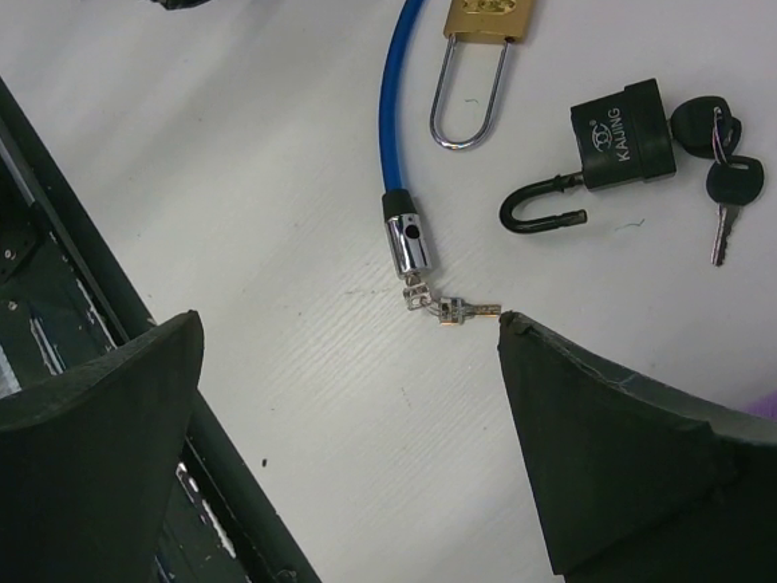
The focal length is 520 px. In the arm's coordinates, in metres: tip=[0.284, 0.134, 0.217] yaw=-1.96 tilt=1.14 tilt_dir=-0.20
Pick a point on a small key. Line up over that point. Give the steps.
Small key: at (466, 311)
Going straight down, the gripper lands at: (479, 351)
Error right in the picture: about -0.007 m
Error up in the picture: about 0.026 m
Picture right, in the arm's axes = (cos(yaw), sin(yaw)) = (cos(-1.96), sin(-1.96)) = (-0.379, -0.925)
Picture up, in the arm's axes = (-sin(yaw), cos(yaw)) = (0.925, -0.379)
Move = error right * picture right + error up * picture up = -0.007 * (-0.379, -0.925) + 0.026 * (0.925, -0.379) = (0.027, -0.003) m
Goal = tip + move = (0.284, 0.134) + (0.027, -0.003) = (0.311, 0.131) m
Distance to move = sqrt(0.027^2 + (-0.003)^2) = 0.027 m
Lined up already (within 0.02 m)? 0.027 >= 0.02, so no
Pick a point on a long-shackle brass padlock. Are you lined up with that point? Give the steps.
Long-shackle brass padlock: at (495, 4)
Going straight down, the gripper lands at: (479, 351)
Error right in the picture: about 0.027 m
Error up in the picture: about 0.234 m
Picture right, in the arm's axes = (cos(yaw), sin(yaw)) = (cos(-1.96), sin(-1.96)) = (-0.379, -0.925)
Picture up, in the arm's axes = (-sin(yaw), cos(yaw)) = (0.925, -0.379)
Move = error right * picture right + error up * picture up = 0.027 * (-0.379, -0.925) + 0.234 * (0.925, -0.379) = (0.206, -0.114) m
Goal = tip + move = (0.284, 0.134) + (0.206, -0.114) = (0.490, 0.020) m
Distance to move = sqrt(0.206^2 + (-0.114)^2) = 0.235 m
Lined up (within 0.02 m)? 0.235 >= 0.02, so no
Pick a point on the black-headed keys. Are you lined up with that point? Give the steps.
Black-headed keys: at (718, 188)
Going straight down, the gripper lands at: (479, 351)
Error right in the picture: about 0.141 m
Error up in the picture: about 0.087 m
Picture right, in the arm's axes = (cos(yaw), sin(yaw)) = (cos(-1.96), sin(-1.96)) = (-0.379, -0.925)
Picture up, in the arm's axes = (-sin(yaw), cos(yaw)) = (0.925, -0.379)
Move = error right * picture right + error up * picture up = 0.141 * (-0.379, -0.925) + 0.087 * (0.925, -0.379) = (0.027, -0.163) m
Goal = tip + move = (0.284, 0.134) + (0.027, -0.163) = (0.311, -0.029) m
Distance to move = sqrt(0.027^2 + (-0.163)^2) = 0.165 m
Lined up (within 0.02 m)? 0.165 >= 0.02, so no
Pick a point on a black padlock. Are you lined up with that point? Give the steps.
Black padlock: at (620, 138)
Going straight down, the gripper lands at: (479, 351)
Error right in the picture: about 0.093 m
Error up in the picture: about 0.118 m
Picture right, in the arm's axes = (cos(yaw), sin(yaw)) = (cos(-1.96), sin(-1.96)) = (-0.379, -0.925)
Picture up, in the arm's axes = (-sin(yaw), cos(yaw)) = (0.925, -0.379)
Move = error right * picture right + error up * picture up = 0.093 * (-0.379, -0.925) + 0.118 * (0.925, -0.379) = (0.074, -0.131) m
Goal = tip + move = (0.284, 0.134) + (0.074, -0.131) = (0.358, 0.003) m
Distance to move = sqrt(0.074^2 + (-0.131)^2) = 0.150 m
Lined up (within 0.02 m)? 0.150 >= 0.02, so no
